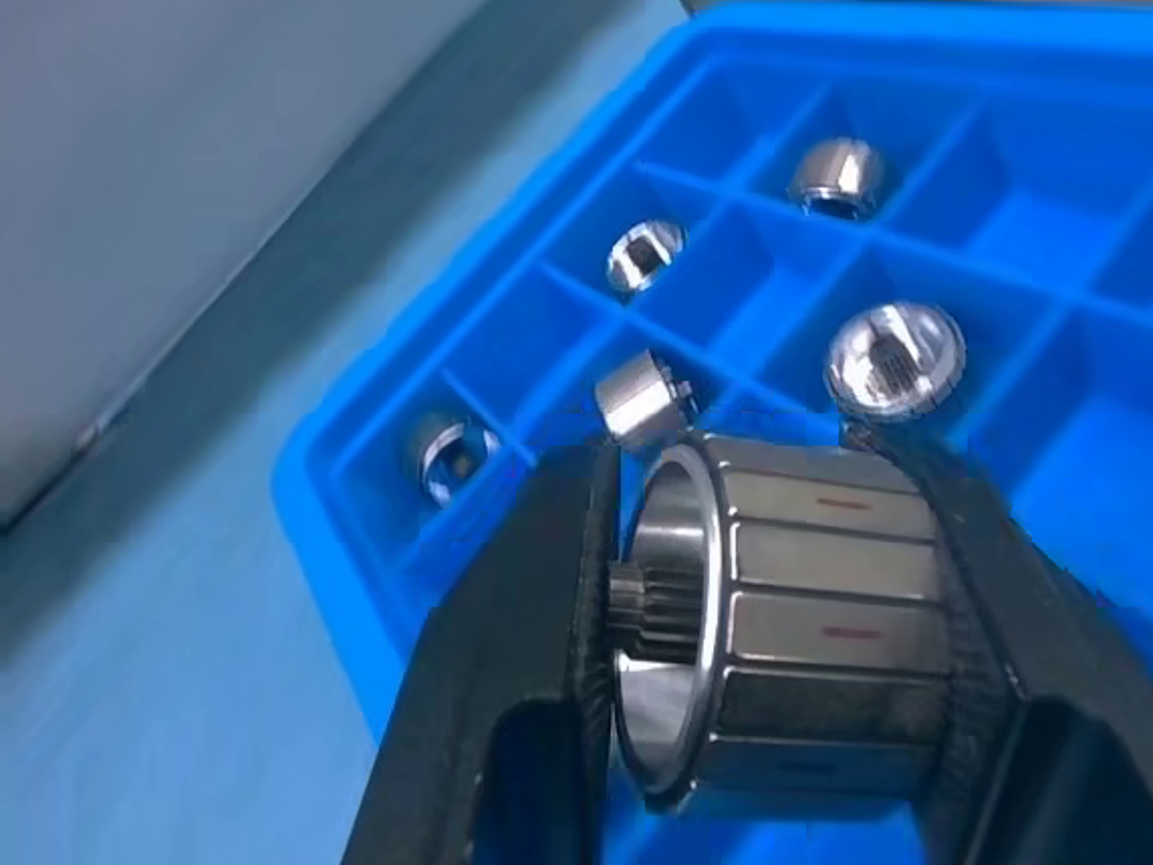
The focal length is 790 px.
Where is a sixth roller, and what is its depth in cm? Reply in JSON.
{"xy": [777, 626], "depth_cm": 6.5}
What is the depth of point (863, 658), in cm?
6.6
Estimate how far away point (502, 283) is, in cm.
27.9
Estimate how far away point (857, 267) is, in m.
0.205
